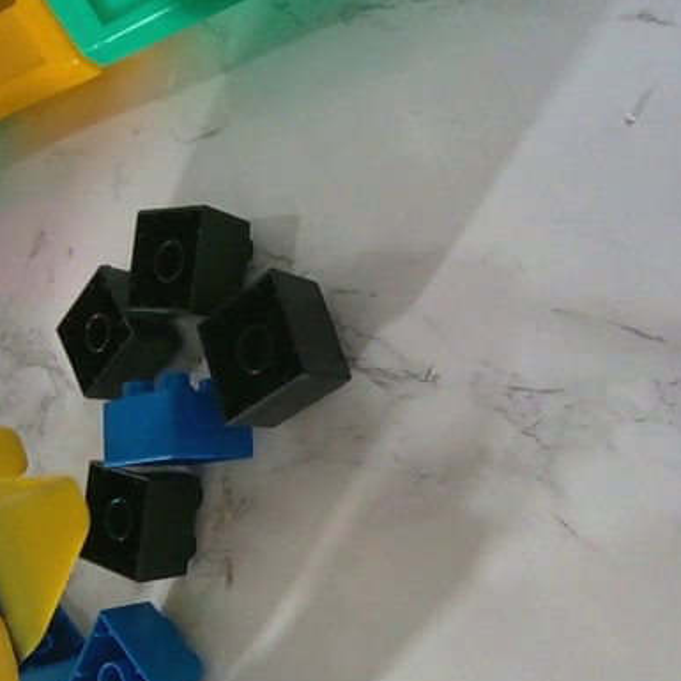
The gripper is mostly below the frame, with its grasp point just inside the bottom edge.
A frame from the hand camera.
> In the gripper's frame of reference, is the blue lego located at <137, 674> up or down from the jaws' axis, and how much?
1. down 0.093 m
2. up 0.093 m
1
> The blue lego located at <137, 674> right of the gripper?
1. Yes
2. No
2
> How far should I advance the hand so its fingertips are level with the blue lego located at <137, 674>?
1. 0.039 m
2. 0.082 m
2
